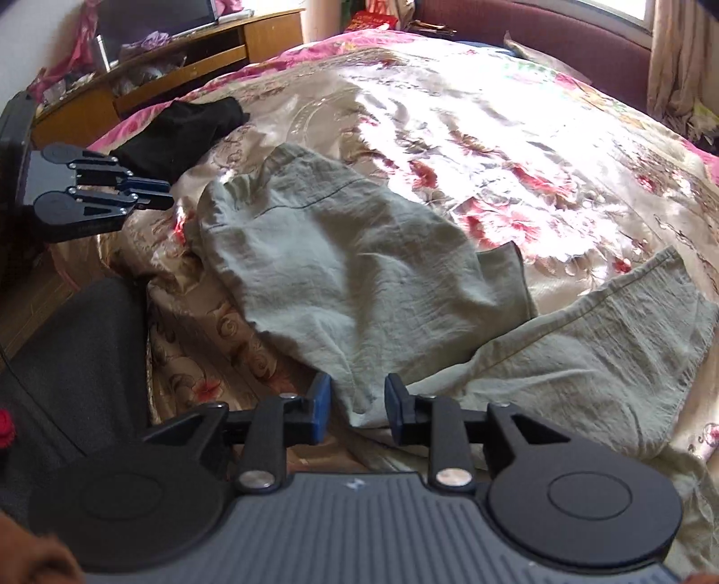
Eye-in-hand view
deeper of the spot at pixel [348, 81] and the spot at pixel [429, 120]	the spot at pixel [348, 81]
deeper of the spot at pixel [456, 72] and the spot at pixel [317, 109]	the spot at pixel [456, 72]
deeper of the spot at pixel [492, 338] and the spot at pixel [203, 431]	the spot at pixel [492, 338]
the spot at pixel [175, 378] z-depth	26 cm
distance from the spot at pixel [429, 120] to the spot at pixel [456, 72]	38 cm
